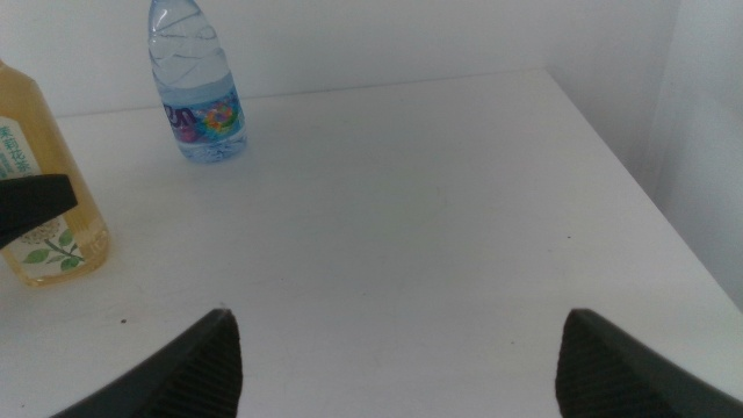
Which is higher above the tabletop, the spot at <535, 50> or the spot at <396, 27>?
the spot at <396, 27>
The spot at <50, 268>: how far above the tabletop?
0.016 meters
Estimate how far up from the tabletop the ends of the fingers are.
0.139 meters
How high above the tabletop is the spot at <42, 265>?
0.020 meters
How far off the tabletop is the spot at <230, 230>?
0.000 meters
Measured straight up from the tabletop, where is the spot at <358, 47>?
0.049 meters
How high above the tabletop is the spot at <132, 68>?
0.050 meters
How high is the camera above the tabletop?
0.234 meters
